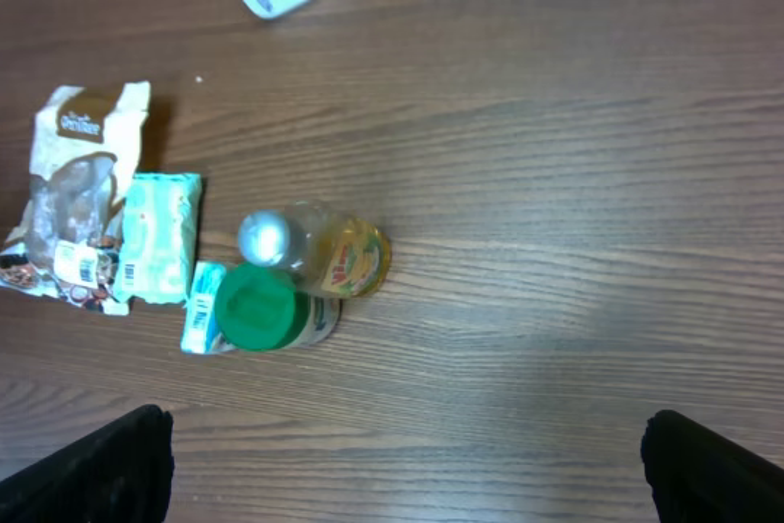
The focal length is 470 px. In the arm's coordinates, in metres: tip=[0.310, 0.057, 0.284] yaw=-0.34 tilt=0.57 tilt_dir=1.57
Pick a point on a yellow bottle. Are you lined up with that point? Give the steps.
Yellow bottle: at (312, 241)
Spot straight below the gripper: (497, 341)
Error right in the image ~ -0.100 m
Error up in the image ~ 0.063 m
Image right, in the arm's axes = (cos(yaw), sin(yaw)) = (cos(-0.34), sin(-0.34)) = (0.943, -0.333)
Image up, in the arm's axes = (-sin(yaw), cos(yaw)) = (0.333, 0.943)
Move = error right * image right + error up * image up = -0.100 * (0.943, -0.333) + 0.063 * (0.333, 0.943) = (-0.073, 0.093) m
New position = tip + move = (0.310, 0.057) + (-0.073, 0.093) = (0.237, 0.150) m
Length of the move = sqrt((-0.073)**2 + 0.093**2) = 0.118 m
Lined up (within 0.02 m)? 0.118 >= 0.02, so no
